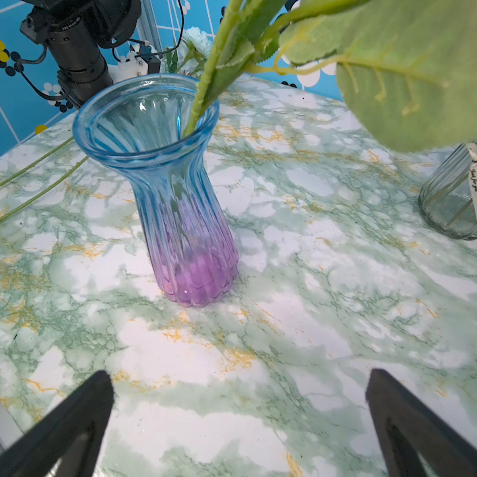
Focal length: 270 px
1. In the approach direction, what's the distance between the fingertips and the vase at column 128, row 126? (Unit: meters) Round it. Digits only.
0.17
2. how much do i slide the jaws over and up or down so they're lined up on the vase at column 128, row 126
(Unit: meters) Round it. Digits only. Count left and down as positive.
[+0.09, -0.06]
